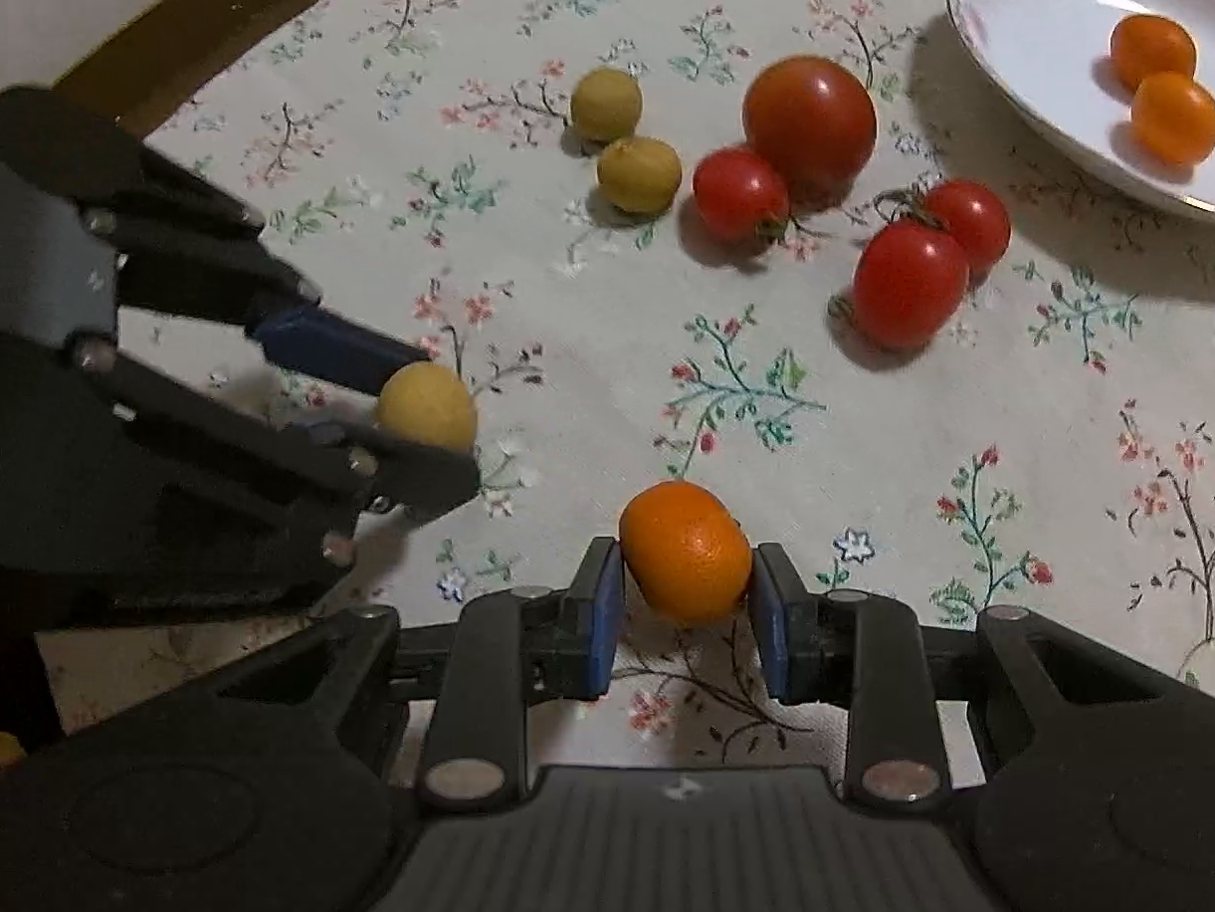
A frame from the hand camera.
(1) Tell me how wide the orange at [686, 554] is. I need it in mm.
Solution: To fit around the orange at [686, 554], the fingers should spread 22 mm.
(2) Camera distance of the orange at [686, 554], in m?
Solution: Measured from the camera, the orange at [686, 554] is 0.131 m away.
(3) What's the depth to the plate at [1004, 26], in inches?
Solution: The z-distance from the camera to the plate at [1004, 26] is 9.8 in.
